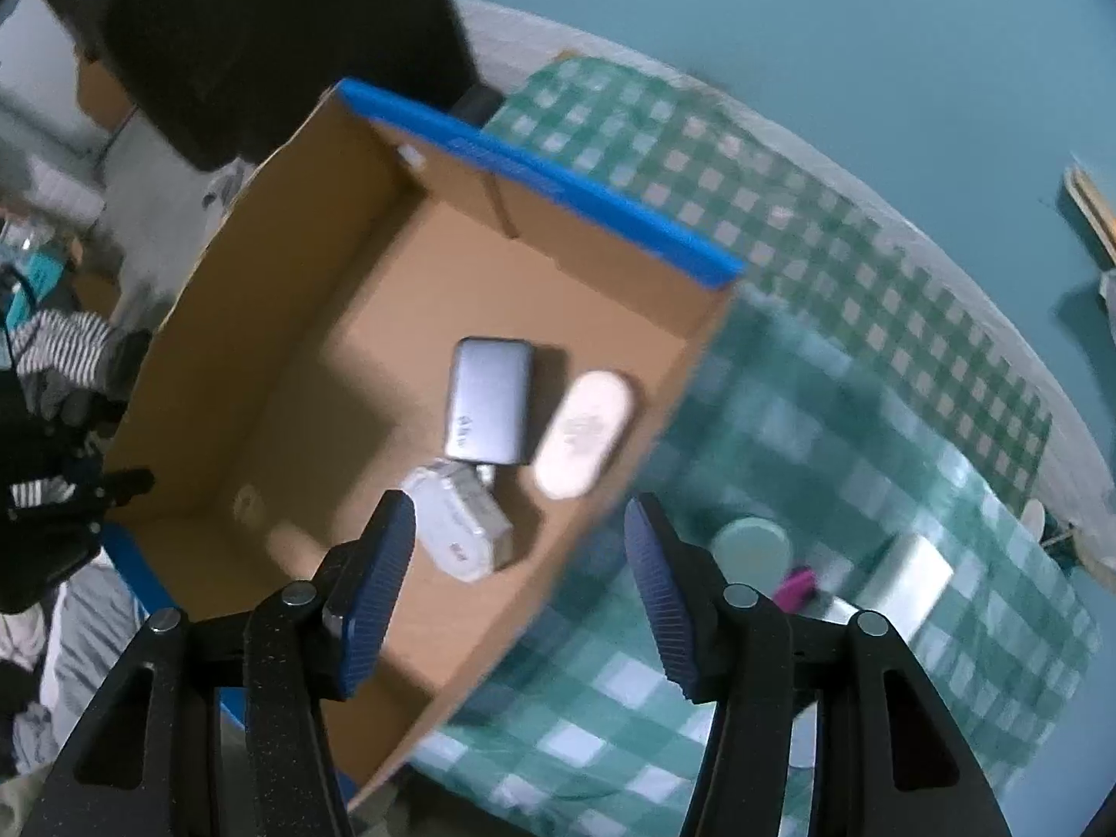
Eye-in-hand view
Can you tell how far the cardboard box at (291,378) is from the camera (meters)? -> That's 0.30 m.
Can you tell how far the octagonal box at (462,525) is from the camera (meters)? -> That's 0.23 m.
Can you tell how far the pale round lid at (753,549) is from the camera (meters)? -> That's 0.19 m.
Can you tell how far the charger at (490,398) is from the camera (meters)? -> That's 0.24 m.
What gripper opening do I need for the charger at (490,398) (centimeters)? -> About 4 cm.
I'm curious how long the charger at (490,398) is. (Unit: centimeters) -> 6 cm, roughly.
